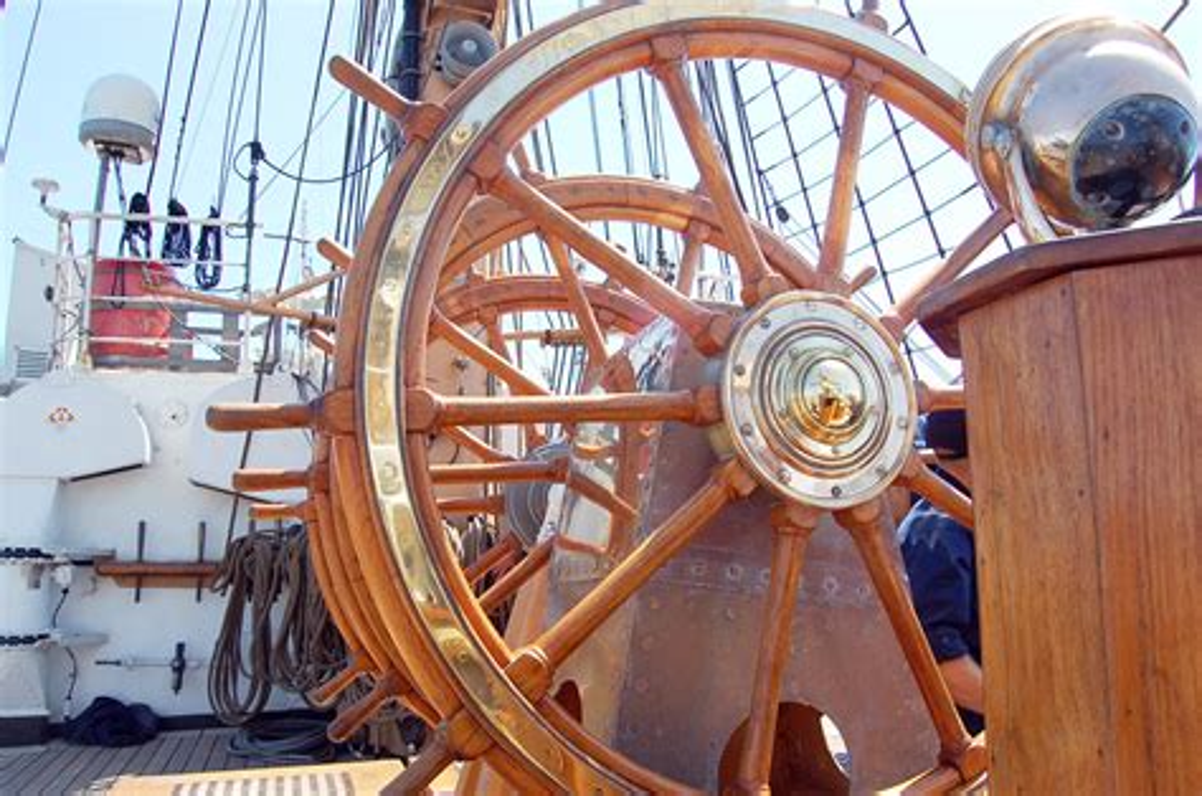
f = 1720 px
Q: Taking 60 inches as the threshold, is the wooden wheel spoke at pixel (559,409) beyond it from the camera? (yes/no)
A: Yes.
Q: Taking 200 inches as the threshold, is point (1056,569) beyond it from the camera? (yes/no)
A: No.
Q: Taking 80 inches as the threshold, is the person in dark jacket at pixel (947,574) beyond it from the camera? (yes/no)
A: Yes.
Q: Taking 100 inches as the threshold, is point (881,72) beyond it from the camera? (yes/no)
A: Yes.
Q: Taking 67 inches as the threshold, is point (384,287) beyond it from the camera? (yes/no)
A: Yes.
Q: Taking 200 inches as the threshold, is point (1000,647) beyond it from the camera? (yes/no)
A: No.
